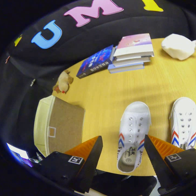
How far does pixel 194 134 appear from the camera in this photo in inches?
3.36

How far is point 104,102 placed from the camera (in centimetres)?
36.1

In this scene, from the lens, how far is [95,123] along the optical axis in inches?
13.45

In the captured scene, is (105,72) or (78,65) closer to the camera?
(105,72)

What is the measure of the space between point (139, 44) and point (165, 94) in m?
0.257

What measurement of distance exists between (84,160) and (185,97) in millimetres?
300

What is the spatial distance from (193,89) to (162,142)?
0.243m

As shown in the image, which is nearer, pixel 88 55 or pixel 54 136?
pixel 54 136

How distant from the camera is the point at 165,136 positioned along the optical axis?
0.164 meters

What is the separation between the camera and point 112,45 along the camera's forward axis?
0.449 m

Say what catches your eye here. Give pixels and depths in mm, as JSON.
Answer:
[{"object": "table", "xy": [164, 81], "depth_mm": 237}, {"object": "small tan plush toy", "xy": [63, 81], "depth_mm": 608}, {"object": "dark blue book", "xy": [95, 62], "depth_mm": 449}, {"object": "storage box", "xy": [60, 126], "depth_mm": 292}, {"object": "white plush", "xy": [178, 46], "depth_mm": 170}]

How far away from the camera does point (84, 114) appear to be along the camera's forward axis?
1.319 ft

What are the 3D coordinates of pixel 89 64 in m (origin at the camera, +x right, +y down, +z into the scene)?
(-0.059, -0.219, 0.489)

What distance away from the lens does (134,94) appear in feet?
0.952

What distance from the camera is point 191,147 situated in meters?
0.074

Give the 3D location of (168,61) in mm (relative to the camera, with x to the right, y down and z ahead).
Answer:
(276, -186, 259)

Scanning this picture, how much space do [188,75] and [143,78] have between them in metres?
0.179

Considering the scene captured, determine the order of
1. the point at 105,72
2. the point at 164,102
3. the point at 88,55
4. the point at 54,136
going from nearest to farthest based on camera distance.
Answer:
the point at 164,102 → the point at 54,136 → the point at 105,72 → the point at 88,55
